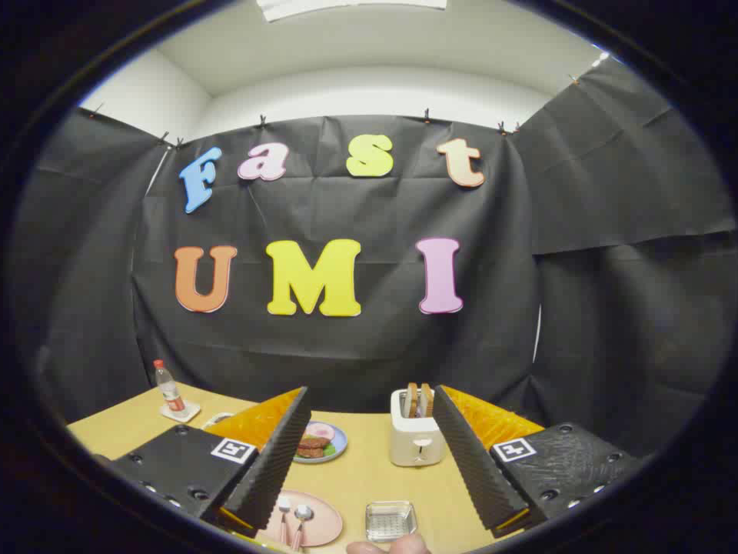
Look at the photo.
**Question:** For the spot at pixel <388, 230> and the toaster at <416, 435>, which is farther from the camera?
A. the spot at pixel <388, 230> B. the toaster at <416, 435>
**Answer:** A

**Question:** i need the depth for the spot at pixel <475, 272>
A. 2048 millimetres B. 1327 millimetres C. 860 millimetres D. 557 millimetres
**Answer:** C

**Question:** Distance from camera to the spot at pixel <460, 367>: does it exceed 370 millimetres?
A. Yes B. No
**Answer:** A

**Question:** What depth does the camera see the spot at pixel <442, 191> at?
A. 1895 millimetres B. 427 millimetres C. 3991 millimetres D. 900 millimetres
**Answer:** D

**Question:** Please give distance of the toaster at <416, 435> from the spot at pixel <388, 230>.
A. 519 millimetres B. 358 millimetres C. 1091 millimetres D. 753 millimetres
**Answer:** D

**Question:** depth from camera for the spot at pixel <541, 273>
A. 796 millimetres B. 443 millimetres C. 2570 millimetres D. 1431 millimetres
**Answer:** A

